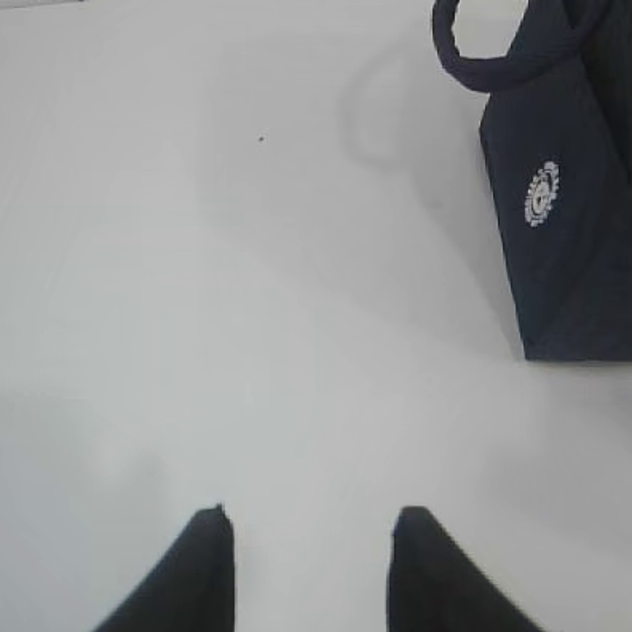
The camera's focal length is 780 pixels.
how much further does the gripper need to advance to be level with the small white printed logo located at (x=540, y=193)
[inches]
about 13.5 in
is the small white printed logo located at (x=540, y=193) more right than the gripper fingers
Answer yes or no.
yes
